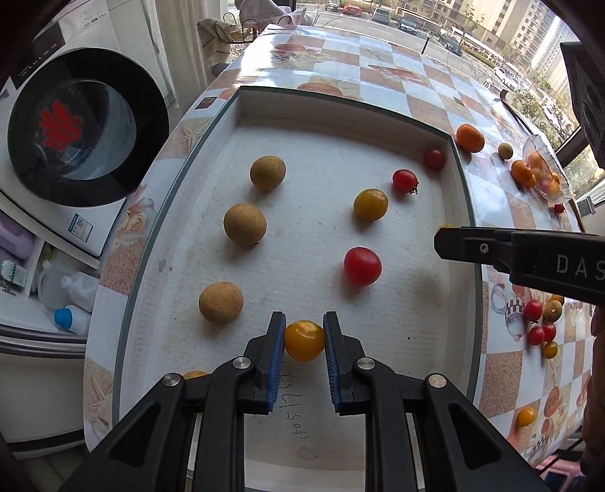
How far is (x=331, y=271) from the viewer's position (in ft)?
0.49

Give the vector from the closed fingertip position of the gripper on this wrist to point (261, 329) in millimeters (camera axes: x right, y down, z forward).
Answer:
(-26, 7, 3)

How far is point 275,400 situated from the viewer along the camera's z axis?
7.3cm

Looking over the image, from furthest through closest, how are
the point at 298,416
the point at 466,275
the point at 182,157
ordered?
the point at 182,157 > the point at 466,275 > the point at 298,416

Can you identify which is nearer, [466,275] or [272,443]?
[272,443]

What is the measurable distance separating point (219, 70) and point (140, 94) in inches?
22.35

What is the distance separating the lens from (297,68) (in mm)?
244

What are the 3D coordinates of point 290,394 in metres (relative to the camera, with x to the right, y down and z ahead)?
(-0.009, 0.080, 0.121)

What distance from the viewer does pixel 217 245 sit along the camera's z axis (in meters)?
0.15

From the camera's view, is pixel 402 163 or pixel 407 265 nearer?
pixel 407 265

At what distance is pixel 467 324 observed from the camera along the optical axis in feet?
0.41

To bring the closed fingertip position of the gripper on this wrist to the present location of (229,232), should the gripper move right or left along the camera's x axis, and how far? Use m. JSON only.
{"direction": "left", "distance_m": 0.045}

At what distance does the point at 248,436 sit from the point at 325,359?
0.07m

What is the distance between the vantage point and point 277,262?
0.15 metres

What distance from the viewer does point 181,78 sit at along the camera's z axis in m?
0.69

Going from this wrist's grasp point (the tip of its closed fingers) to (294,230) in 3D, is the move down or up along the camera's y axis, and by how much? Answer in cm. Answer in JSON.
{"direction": "up", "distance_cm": 5.4}

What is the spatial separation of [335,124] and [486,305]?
8.39 inches

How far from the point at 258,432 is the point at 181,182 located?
16.6cm

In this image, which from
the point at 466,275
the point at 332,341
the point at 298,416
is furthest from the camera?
the point at 466,275

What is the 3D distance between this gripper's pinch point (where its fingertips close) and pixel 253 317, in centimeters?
3.1

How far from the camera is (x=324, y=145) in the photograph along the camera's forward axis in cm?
18.7

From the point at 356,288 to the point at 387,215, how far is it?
64 mm

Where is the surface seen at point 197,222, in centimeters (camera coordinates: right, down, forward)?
(-7.8, -2.6, 15.5)

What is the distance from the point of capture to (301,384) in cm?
12.4

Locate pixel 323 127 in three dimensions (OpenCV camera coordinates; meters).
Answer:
(0.017, -0.123, 0.195)

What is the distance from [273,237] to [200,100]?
0.698ft
